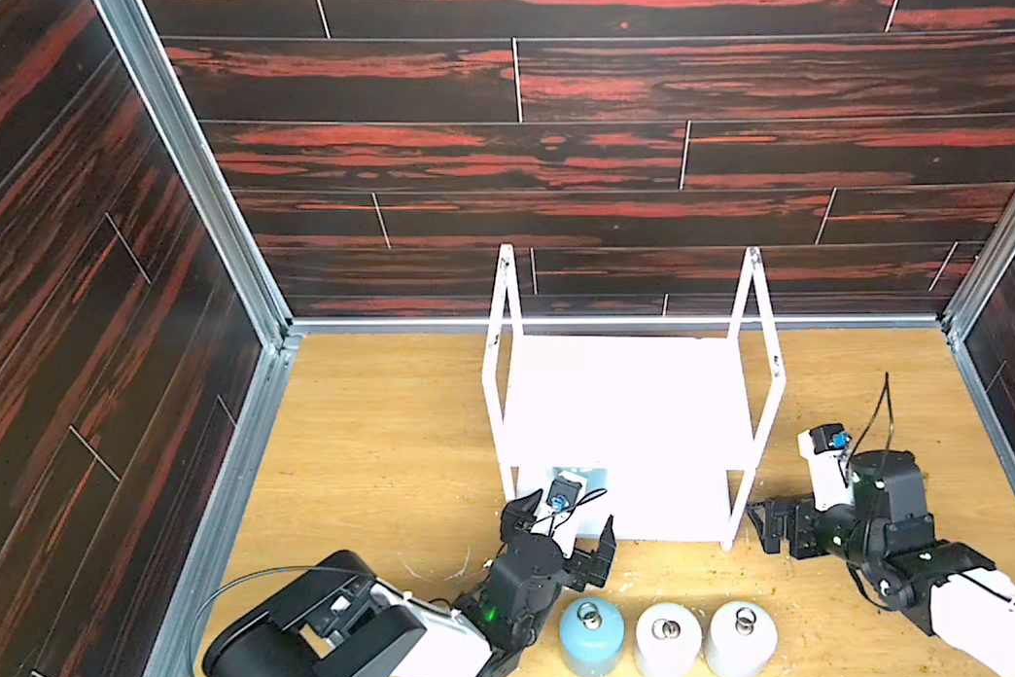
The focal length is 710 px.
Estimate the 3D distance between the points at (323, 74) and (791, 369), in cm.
80.5
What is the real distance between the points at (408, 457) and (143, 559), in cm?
36.2
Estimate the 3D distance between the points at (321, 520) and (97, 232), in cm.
44.4
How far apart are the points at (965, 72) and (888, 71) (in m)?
0.098
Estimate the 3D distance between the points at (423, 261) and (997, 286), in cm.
93.4
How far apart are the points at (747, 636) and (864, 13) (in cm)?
74.3
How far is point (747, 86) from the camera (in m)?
0.919
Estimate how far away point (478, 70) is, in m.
0.898
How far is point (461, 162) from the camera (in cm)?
100.3
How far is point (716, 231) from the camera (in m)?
1.099
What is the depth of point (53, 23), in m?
0.759
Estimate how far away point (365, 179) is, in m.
1.026
